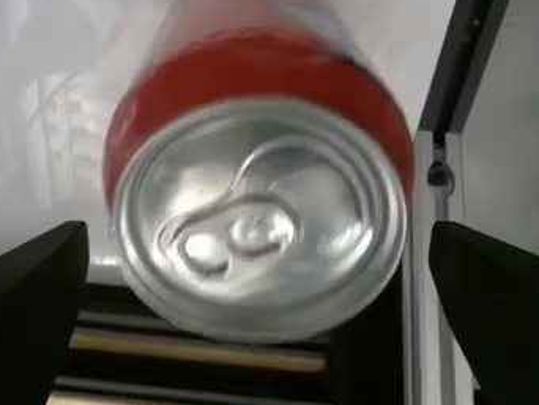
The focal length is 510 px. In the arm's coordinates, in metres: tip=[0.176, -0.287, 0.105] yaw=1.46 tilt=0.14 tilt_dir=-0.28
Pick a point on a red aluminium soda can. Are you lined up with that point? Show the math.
Red aluminium soda can: at (257, 174)
Where the gripper would land: (254, 241)
Offset right in the image ≈ 0.000 m
Offset up in the image ≈ 0.018 m
Image right, in the arm's axes = (cos(yaw), sin(yaw)) = (cos(1.46), sin(1.46)) = (0.111, 0.994)
Image up, in the arm's axes = (-sin(yaw), cos(yaw)) = (-0.994, 0.111)
Move = offset right × image right + offset up × image up = 0.000 × (0.111, 0.994) + 0.018 × (-0.994, 0.111) = (-0.018, 0.002) m
Goal = tip + move = (0.176, -0.287) + (-0.018, 0.002) = (0.158, -0.285) m
Length of the move = √((-0.018)² + 0.002²) = 0.018 m
Lined up (within 0.02 m)? 0.018 < 0.02, so yes
